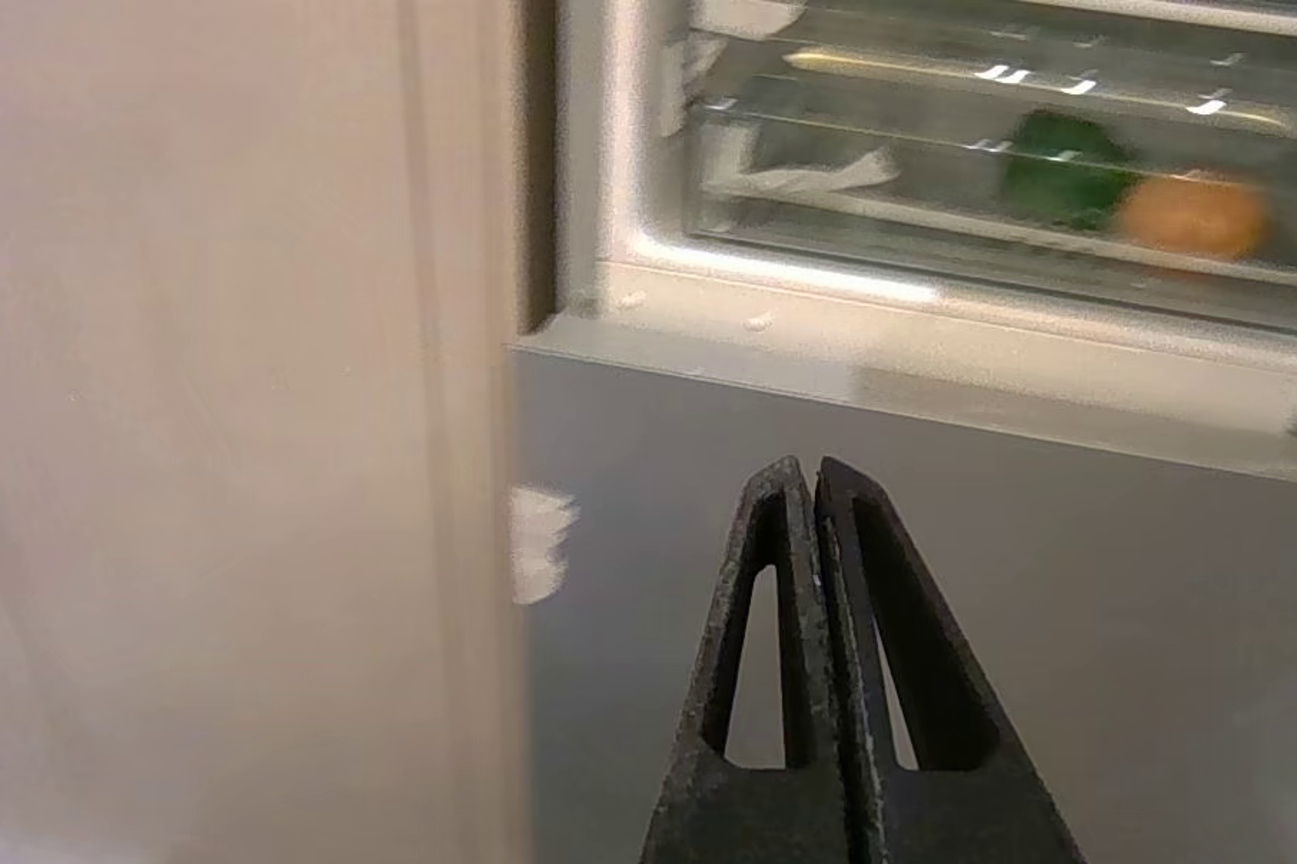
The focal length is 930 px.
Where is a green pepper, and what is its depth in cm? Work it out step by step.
Location: (1068, 176)
Edges: (1007, 156), (1131, 187)
Size in pixels = sqrt((1131 - 1007)^2 + (187 - 156)^2) = 128 px
Real size: about 7.5 cm
Distance = focal length * real size / size in pixels = 930 * 7.5 / 128 = 54.5 cm
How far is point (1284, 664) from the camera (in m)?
0.544
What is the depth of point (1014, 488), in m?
0.519
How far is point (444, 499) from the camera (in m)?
0.715
